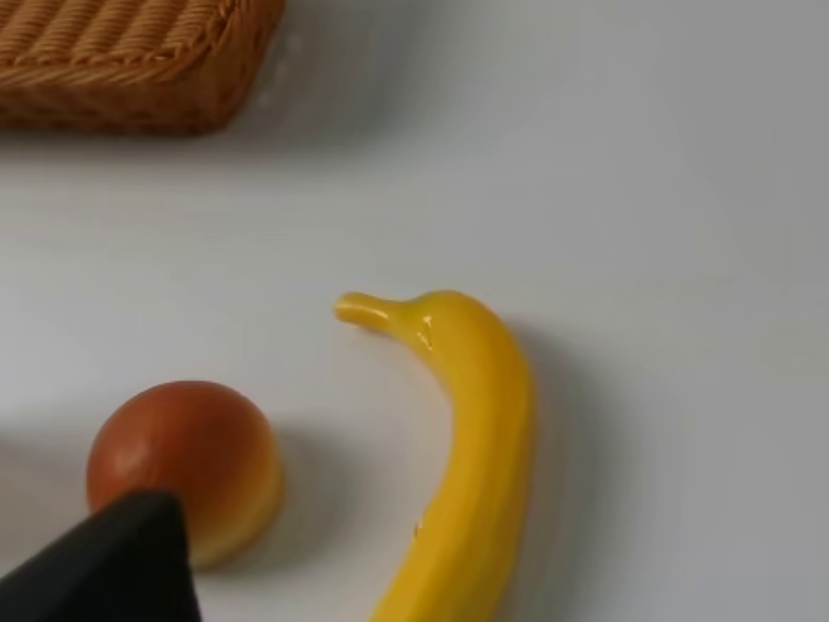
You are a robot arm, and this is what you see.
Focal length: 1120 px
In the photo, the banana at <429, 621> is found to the left of the gripper.
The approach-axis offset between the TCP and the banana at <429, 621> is 18.3 centimetres.
